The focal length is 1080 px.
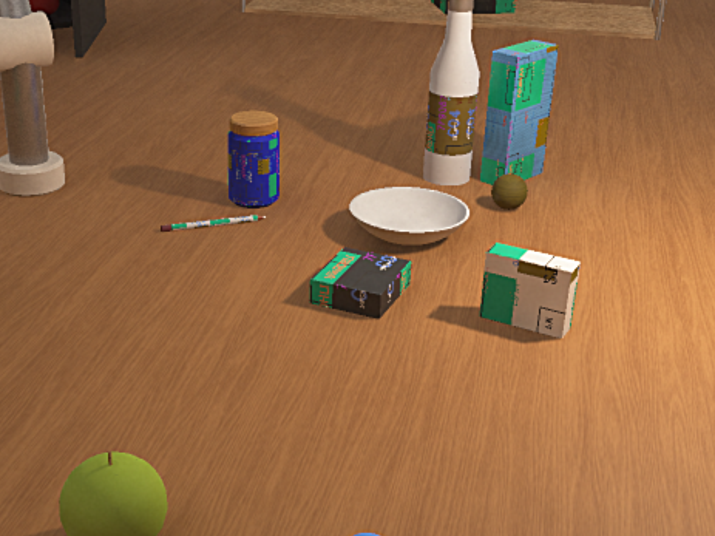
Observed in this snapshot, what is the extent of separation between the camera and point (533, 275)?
1.02 m

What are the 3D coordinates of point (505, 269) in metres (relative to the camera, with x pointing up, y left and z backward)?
(-0.002, -0.139, -1.030)

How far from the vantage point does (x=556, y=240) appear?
1.24m

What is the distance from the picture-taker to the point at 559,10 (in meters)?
2.32

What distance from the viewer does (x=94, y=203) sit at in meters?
1.29

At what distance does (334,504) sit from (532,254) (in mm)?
356

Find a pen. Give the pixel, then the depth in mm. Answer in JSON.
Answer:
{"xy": [210, 223], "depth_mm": 1233}

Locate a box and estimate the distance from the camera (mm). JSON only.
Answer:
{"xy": [528, 289], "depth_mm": 1026}

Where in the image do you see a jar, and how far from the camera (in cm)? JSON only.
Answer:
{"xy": [254, 159], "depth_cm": 125.9}

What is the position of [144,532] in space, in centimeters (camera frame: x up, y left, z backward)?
(-17.3, 13.9, -69.7)

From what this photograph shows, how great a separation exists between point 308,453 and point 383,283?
0.854 feet

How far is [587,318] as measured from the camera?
1069 millimetres

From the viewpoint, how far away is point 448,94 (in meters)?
1.33

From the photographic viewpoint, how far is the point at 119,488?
690 millimetres

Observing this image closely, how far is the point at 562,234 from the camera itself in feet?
4.12

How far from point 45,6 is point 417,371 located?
144.4 centimetres
